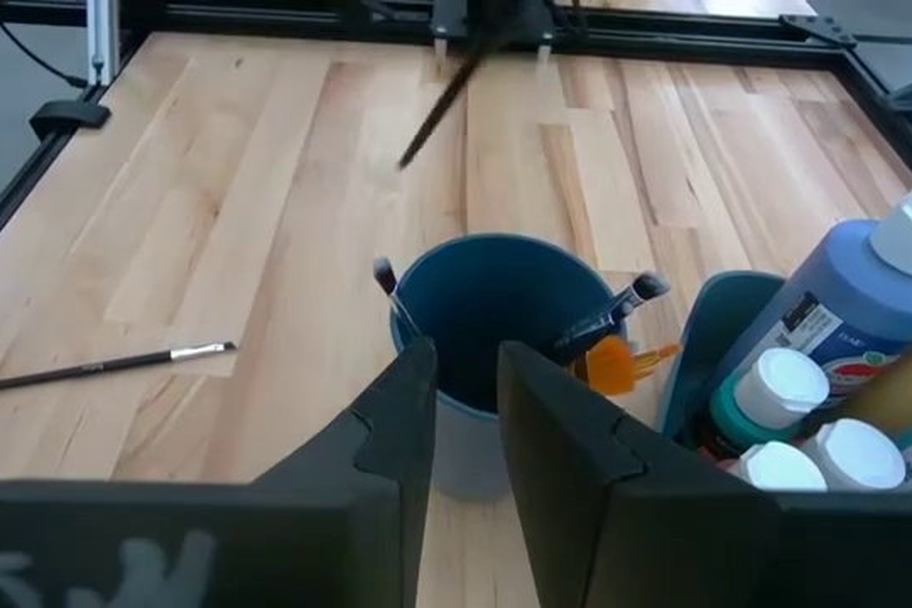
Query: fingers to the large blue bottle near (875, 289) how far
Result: Around 0.176 m, I'd say.
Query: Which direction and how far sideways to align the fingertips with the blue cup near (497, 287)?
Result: 0.021 m to the right, roughly.
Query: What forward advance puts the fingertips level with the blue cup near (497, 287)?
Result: Roughly 0.126 m.
